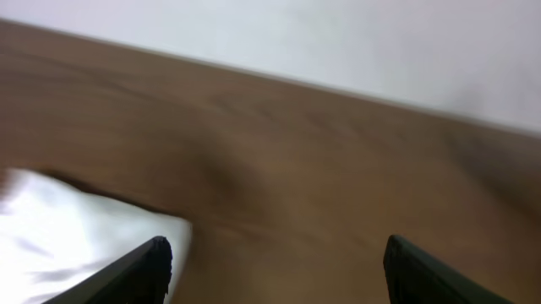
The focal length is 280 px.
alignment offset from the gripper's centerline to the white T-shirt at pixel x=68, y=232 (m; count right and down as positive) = (-0.227, 0.142)
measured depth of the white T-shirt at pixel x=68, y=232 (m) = 0.303
